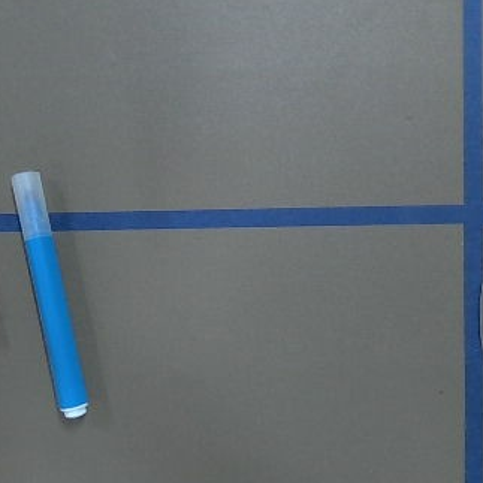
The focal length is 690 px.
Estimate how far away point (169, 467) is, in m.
0.377
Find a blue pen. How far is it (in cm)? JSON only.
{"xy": [29, 195], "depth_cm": 36.7}
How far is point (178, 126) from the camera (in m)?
0.374
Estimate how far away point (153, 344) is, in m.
0.376
